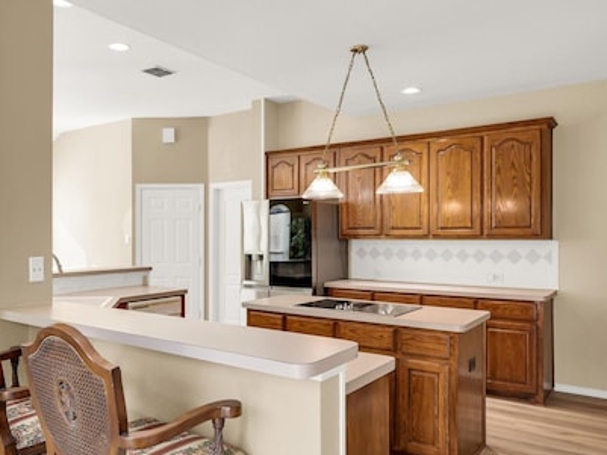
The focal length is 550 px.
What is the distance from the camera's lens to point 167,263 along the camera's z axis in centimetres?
680

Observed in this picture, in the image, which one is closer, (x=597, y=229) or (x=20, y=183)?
(x=20, y=183)

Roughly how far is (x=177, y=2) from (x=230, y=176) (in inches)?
146

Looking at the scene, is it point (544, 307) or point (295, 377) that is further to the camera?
point (544, 307)

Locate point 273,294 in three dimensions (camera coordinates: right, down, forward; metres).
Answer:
(-0.33, 0.70, 5.68)

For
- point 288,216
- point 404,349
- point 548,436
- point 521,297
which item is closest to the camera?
point 404,349

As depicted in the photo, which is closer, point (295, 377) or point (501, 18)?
point (295, 377)

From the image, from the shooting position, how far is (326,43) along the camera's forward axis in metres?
3.82

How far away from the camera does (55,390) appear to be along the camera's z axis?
4.59 feet

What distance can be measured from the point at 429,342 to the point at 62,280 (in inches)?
105

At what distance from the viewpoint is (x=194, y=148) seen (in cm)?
691

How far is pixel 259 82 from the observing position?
16.8 ft

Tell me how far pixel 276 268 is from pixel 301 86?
6.11ft

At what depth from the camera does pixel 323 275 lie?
18.3 feet

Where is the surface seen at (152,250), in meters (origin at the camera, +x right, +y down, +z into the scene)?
(-1.94, 0.29, 6.78)

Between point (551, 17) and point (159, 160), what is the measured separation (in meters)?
4.76

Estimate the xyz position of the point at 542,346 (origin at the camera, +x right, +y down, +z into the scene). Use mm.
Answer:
(1870, 950, 4562)

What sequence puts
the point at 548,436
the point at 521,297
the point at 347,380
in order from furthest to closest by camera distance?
the point at 521,297
the point at 548,436
the point at 347,380

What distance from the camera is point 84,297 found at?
387 centimetres

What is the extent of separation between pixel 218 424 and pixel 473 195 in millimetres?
4047

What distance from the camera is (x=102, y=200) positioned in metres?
7.17

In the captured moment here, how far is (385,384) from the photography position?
2.12m

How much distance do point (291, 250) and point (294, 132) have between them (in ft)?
5.19
